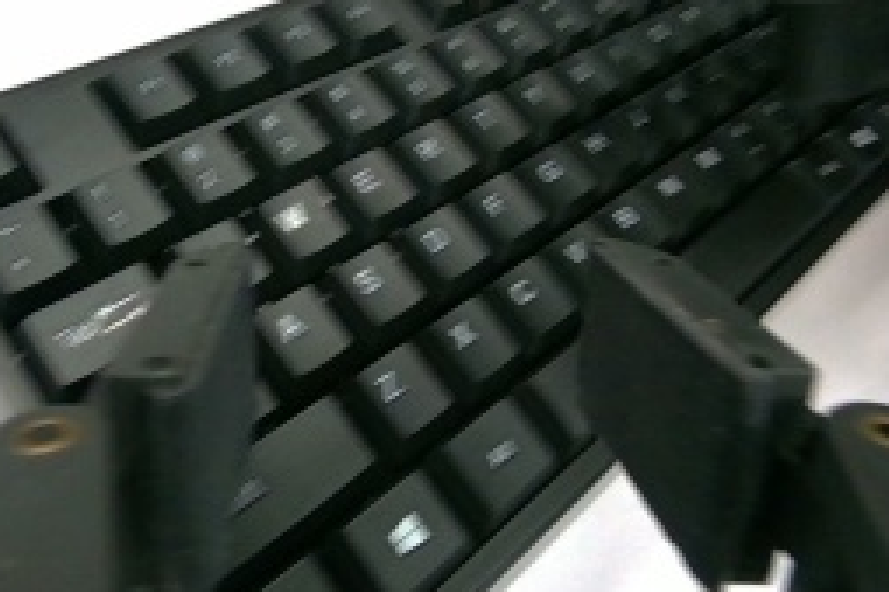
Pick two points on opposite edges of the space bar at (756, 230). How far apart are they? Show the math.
Actual span ~ 1.7 cm
Endpoints: (734, 206), (782, 257)
Apparent span = sqrt((782 - 734)**2 + (257 - 206)**2) = 70 px
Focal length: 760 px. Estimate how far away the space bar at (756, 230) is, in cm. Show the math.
Depth = focal length * actual span / apparent span = 760 * 1.7 / 70 = 18.5 cm
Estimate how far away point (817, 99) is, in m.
0.137
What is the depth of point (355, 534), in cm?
12.3
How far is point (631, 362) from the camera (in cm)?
8.9
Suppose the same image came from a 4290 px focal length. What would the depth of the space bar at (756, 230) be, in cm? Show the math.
Depth = focal length * actual span / apparent span = 4290 * 1.7 / 70 = 104.2 cm
